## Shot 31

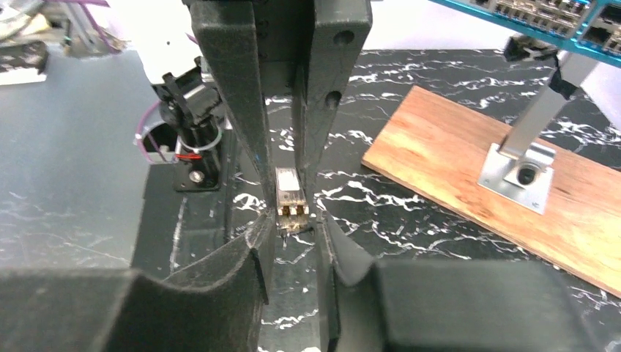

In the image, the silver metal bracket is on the right.
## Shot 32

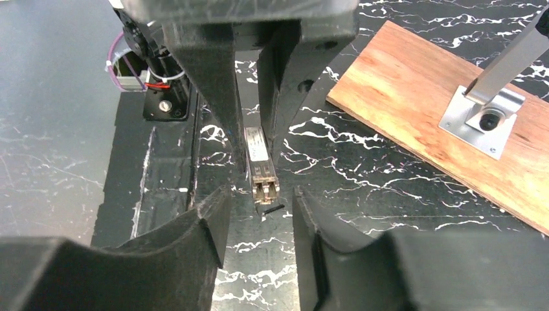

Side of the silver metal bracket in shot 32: right.
